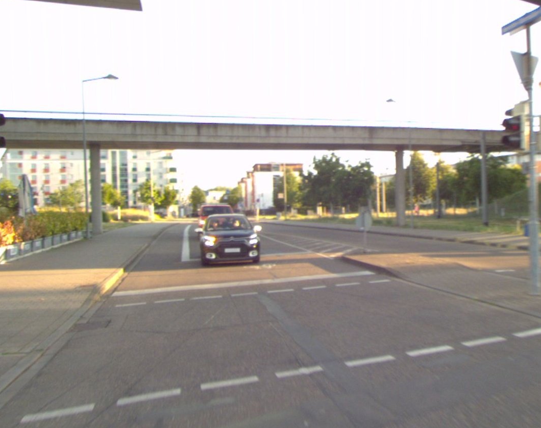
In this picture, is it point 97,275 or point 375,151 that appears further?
point 375,151

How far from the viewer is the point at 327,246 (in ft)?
63.9

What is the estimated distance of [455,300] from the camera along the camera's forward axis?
7.13 metres

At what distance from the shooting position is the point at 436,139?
32.6 m

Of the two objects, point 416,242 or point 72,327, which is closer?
point 72,327

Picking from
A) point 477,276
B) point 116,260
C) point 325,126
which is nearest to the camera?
point 477,276

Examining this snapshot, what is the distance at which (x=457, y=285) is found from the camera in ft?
27.3

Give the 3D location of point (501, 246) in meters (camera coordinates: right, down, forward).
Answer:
(9.11, 1.27, 17.02)

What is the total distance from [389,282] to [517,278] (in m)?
2.62

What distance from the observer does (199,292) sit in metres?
10.2

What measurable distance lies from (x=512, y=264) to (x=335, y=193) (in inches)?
1328

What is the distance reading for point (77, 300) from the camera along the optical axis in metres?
9.62

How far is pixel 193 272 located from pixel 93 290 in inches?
129

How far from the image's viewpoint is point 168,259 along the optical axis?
16727mm

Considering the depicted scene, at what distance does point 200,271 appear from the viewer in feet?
44.4

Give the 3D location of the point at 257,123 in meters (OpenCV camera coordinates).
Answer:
(-0.53, -5.82, 30.58)

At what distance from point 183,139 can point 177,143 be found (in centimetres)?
59

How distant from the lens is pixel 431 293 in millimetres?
7810

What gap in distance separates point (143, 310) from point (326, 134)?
24.4 metres

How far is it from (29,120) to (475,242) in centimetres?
2525

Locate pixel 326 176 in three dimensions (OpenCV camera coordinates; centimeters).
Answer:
(649, -408, 4999)

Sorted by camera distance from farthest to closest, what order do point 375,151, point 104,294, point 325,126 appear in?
point 375,151
point 325,126
point 104,294

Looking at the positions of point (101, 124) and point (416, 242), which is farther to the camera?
point (101, 124)
